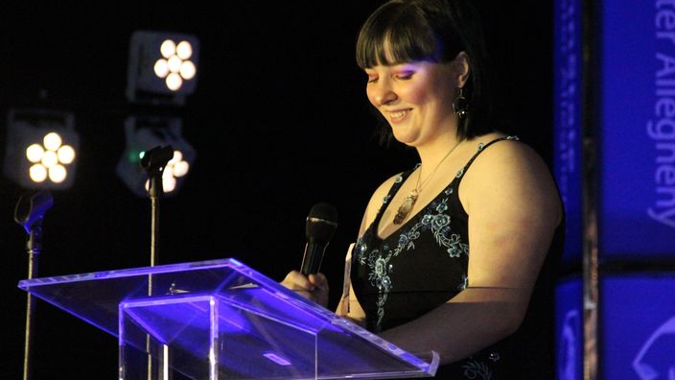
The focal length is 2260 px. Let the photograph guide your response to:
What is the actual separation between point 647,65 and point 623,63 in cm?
9

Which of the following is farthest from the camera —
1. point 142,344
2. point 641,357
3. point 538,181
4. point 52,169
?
point 52,169

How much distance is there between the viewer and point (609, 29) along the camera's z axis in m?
8.18

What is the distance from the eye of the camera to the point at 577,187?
830 cm

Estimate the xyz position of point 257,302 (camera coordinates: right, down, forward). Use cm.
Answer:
(-10, 14, 289)

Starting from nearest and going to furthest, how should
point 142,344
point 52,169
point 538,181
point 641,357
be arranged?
point 142,344, point 538,181, point 641,357, point 52,169

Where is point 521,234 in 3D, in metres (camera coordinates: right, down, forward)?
(0.30, 0.07, 3.74)

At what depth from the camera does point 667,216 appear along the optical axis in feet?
26.3

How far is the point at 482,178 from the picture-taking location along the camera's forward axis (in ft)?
12.9

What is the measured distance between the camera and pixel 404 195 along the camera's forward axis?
4578mm

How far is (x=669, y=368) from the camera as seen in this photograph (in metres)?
7.89

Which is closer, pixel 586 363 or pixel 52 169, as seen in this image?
pixel 586 363

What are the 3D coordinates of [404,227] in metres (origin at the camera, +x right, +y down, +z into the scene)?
(0.12, 0.07, 4.16)

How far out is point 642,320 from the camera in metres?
8.01

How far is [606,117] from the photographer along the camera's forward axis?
8114 millimetres

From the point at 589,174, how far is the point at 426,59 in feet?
12.9

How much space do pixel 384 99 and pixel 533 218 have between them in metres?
0.72

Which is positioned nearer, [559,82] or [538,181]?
[538,181]

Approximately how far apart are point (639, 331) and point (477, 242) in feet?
14.2

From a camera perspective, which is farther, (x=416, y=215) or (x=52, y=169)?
(x=52, y=169)

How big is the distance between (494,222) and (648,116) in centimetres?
438

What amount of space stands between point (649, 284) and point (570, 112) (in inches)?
36.7

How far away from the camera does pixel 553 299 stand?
355 inches
